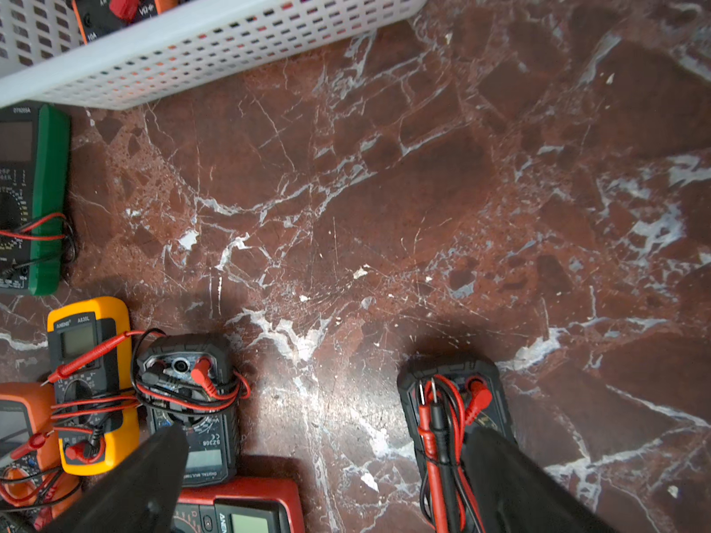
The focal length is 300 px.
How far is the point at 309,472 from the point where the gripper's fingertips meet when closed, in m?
0.202

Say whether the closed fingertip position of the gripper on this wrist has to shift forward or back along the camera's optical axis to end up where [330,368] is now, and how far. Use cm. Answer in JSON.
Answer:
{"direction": "forward", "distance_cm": 15.3}

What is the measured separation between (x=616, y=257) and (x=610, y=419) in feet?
0.334

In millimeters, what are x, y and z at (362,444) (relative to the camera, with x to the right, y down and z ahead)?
(4, 137, 248)

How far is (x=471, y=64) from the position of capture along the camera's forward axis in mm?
217

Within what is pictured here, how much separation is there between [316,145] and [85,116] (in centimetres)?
23.7

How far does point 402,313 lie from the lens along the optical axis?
236 mm

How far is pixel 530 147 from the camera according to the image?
0.709 ft

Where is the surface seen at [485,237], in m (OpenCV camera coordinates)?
(0.090, -0.019, 0.224)

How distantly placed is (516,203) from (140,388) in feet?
0.980

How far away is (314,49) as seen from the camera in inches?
9.08

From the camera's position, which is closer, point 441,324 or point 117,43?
point 117,43

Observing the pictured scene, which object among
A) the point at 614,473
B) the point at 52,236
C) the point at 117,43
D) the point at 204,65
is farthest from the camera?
the point at 52,236

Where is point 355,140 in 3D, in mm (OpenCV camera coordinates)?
(-2, -90, 231)

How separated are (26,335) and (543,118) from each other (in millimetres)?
525

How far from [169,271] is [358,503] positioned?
252 mm

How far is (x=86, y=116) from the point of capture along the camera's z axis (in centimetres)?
26.4

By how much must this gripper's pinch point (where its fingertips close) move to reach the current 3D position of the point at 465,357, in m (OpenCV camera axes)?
(0.084, 0.008, 0.122)

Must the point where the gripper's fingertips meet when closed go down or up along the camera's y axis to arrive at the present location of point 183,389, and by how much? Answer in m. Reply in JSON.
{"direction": "down", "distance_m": 0.037}

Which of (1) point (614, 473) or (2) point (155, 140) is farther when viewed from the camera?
(2) point (155, 140)

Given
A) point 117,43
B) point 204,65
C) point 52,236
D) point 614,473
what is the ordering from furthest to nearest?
1. point 52,236
2. point 614,473
3. point 204,65
4. point 117,43

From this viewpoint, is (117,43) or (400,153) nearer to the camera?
(117,43)

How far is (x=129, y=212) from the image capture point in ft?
0.871

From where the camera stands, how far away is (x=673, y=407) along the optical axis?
216mm

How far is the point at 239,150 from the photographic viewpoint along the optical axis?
24.5cm

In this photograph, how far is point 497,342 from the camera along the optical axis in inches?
8.98

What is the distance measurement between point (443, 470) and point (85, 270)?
14.14 inches
